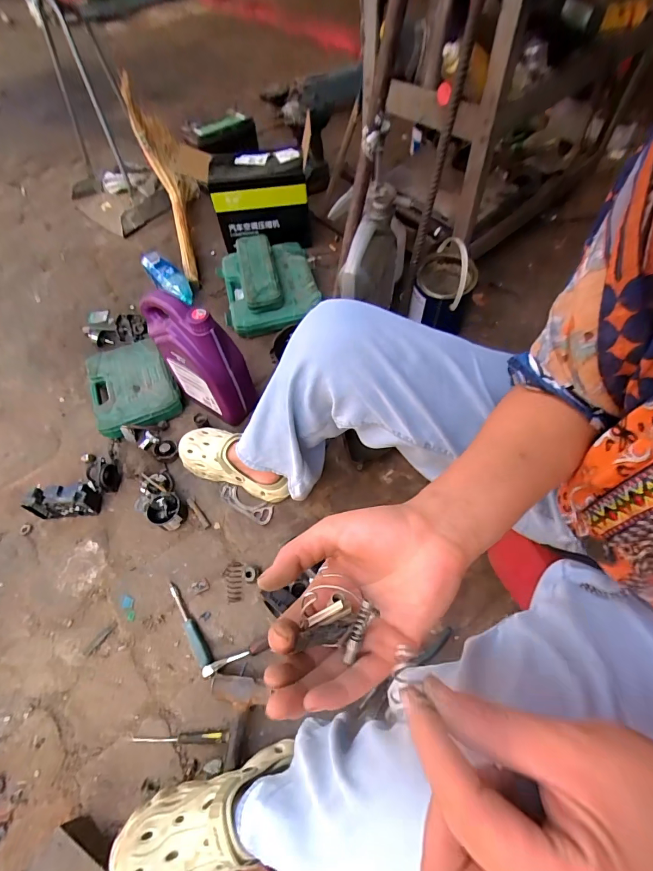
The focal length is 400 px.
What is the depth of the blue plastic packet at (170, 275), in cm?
112.5
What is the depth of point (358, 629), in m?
0.229
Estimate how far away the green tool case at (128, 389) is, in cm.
95.9
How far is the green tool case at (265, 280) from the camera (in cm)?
110.2
